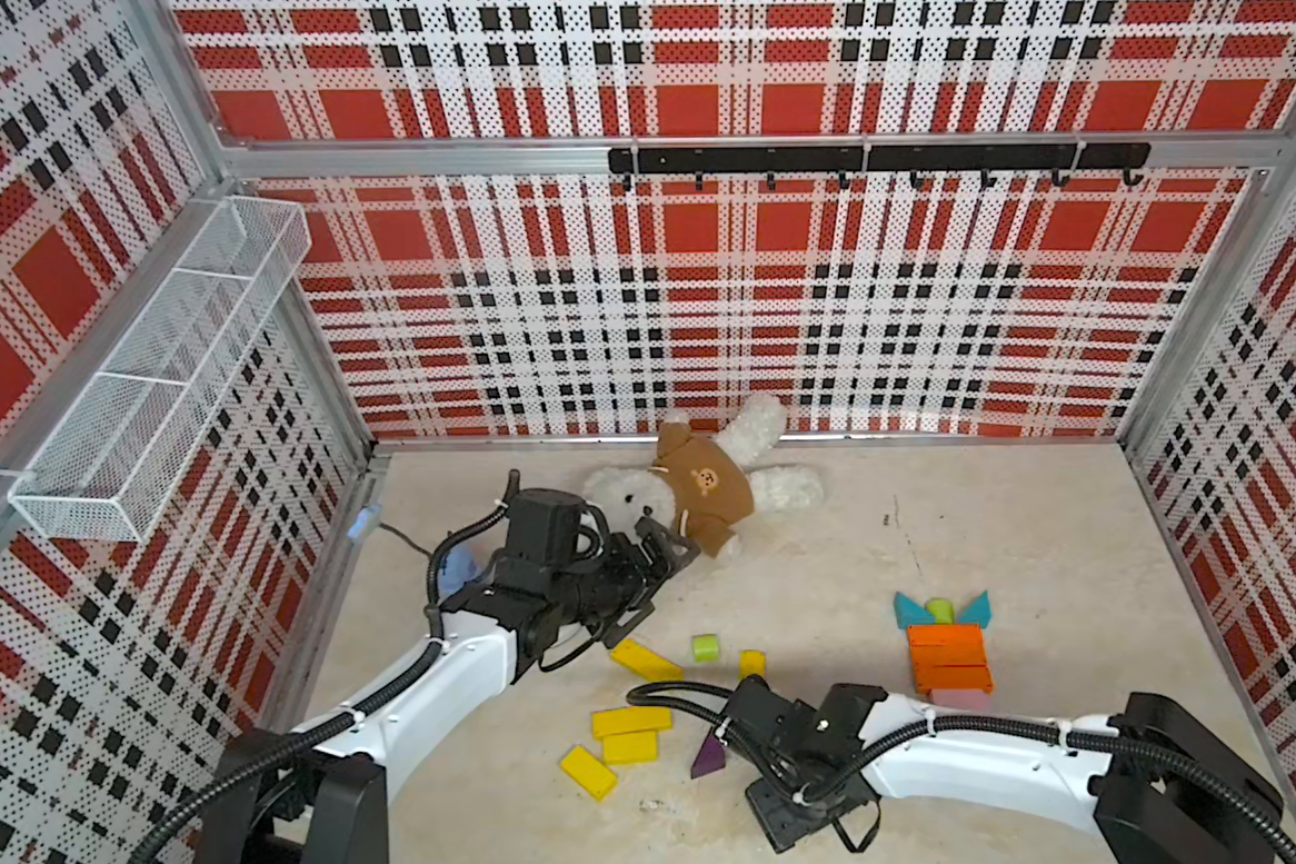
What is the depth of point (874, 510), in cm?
115.5
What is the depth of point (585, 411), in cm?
126.3
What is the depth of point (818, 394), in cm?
124.6
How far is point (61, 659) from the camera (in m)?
0.705
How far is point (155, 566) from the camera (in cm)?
82.5
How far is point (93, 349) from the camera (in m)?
0.725
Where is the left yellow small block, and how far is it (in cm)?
(590, 773), 90.6 cm
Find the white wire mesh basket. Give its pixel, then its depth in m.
(109, 474), 0.693 m
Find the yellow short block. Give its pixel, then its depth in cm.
(620, 748), 91.5 cm
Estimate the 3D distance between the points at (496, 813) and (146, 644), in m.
0.392
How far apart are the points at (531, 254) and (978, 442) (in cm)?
72.1
